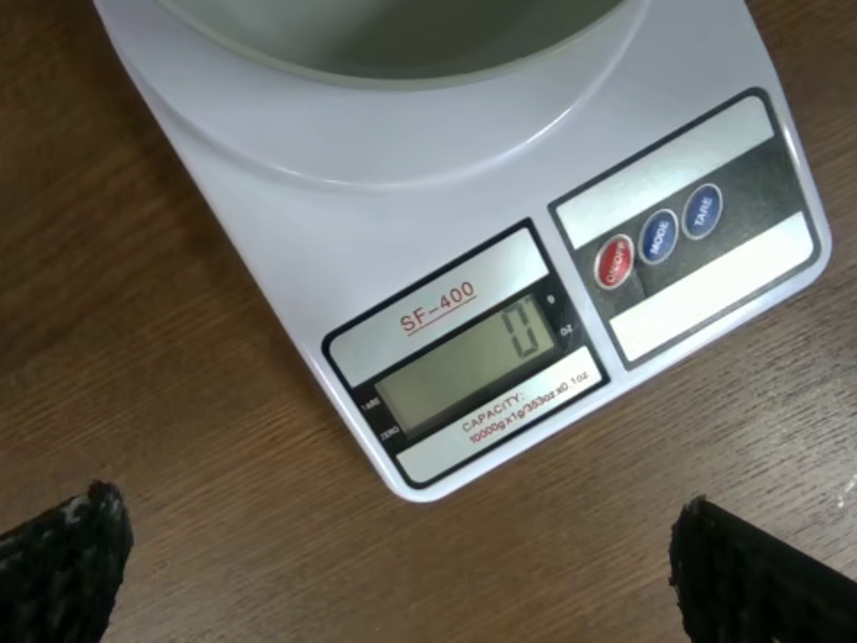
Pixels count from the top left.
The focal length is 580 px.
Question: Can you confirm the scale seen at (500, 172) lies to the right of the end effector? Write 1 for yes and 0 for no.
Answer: 1

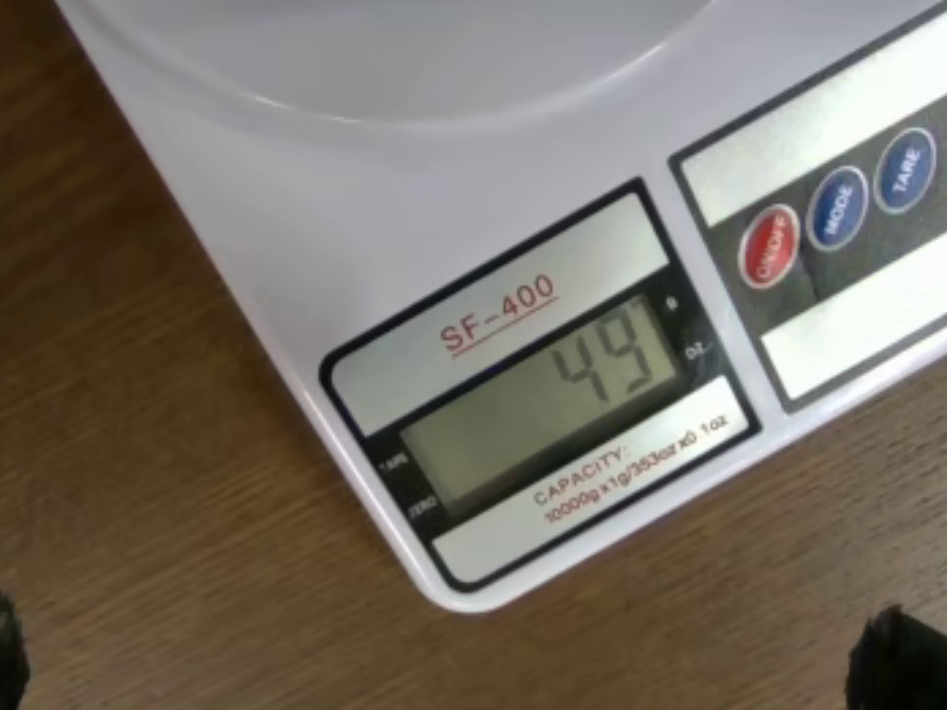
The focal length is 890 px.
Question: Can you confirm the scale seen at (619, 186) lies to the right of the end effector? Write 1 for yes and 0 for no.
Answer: 1

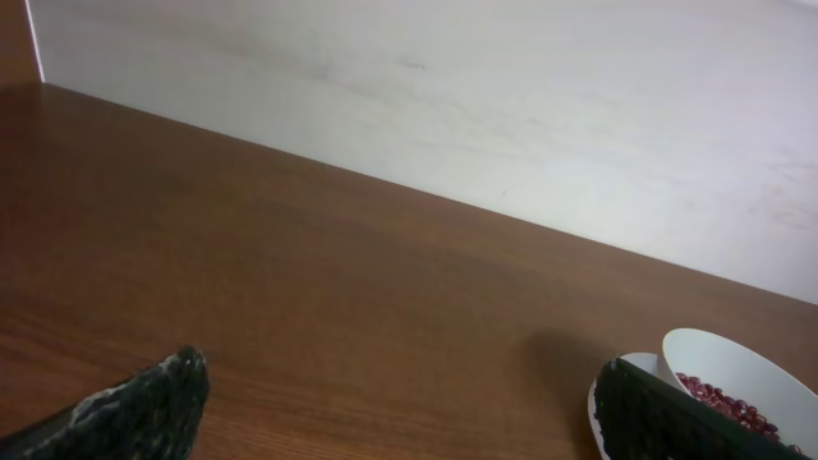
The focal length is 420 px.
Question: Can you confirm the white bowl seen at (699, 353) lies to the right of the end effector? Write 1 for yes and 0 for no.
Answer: 1

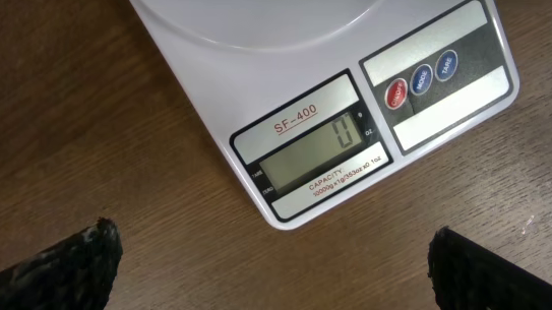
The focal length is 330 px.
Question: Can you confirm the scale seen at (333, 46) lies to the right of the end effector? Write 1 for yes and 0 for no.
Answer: 1

